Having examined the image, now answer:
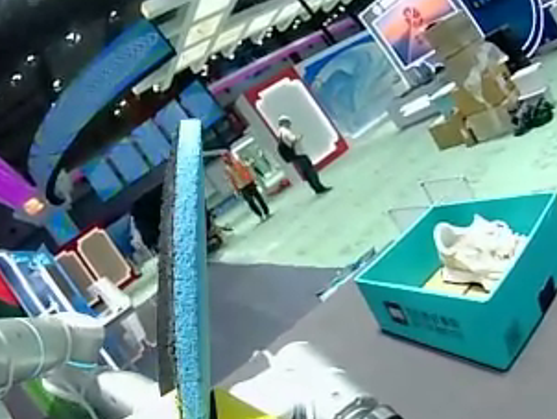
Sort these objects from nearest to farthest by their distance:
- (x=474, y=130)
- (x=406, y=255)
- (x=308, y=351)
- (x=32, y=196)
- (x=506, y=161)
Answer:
(x=308, y=351) → (x=406, y=255) → (x=506, y=161) → (x=474, y=130) → (x=32, y=196)

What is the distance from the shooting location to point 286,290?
3890mm

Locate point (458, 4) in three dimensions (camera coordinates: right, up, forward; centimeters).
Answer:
(340.9, 368.6, 585.0)

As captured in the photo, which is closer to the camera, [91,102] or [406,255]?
[406,255]

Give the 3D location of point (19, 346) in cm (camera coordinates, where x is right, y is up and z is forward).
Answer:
(-33.8, -17.9, 41.1)

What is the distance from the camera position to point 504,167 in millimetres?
3160

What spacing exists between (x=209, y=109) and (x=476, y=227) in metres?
7.701

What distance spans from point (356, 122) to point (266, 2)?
10.847 feet

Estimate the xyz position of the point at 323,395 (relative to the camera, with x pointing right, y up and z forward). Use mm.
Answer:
(73, -260, 510)

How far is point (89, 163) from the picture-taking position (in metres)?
7.102

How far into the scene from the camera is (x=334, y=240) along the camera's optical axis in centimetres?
433.0

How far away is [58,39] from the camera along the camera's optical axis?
6.086 m

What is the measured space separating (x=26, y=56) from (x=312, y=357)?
7705mm

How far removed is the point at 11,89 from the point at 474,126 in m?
7.825

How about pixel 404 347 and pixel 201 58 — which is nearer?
pixel 404 347

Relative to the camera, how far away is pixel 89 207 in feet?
23.271

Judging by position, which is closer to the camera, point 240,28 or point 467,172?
point 467,172

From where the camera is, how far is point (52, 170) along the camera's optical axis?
6.741 m

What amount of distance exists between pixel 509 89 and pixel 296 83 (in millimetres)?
4936

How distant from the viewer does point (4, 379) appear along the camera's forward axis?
35.8 centimetres

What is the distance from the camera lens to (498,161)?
3.341m

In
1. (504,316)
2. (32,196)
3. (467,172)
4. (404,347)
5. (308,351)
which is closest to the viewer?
(504,316)

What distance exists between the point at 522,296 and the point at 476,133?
4.217m
